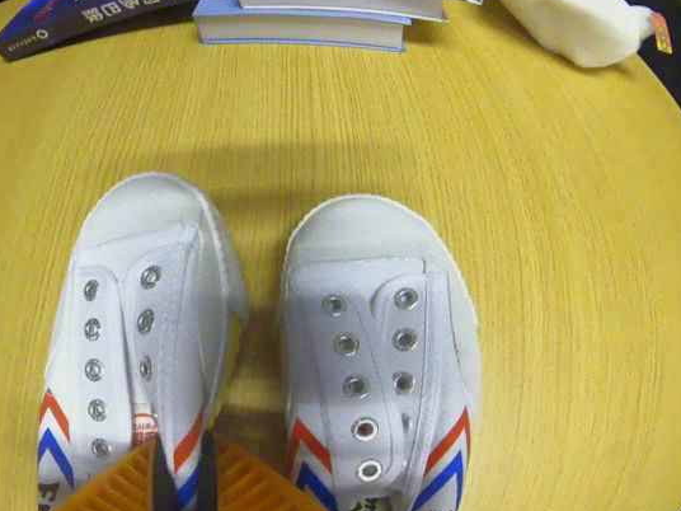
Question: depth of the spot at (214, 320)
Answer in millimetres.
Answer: 138 mm

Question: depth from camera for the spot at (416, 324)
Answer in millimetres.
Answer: 153 mm

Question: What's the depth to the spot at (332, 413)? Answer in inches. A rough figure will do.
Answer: 6 in

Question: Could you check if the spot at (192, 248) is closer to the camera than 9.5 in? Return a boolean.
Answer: True

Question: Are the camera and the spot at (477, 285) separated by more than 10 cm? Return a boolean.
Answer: True

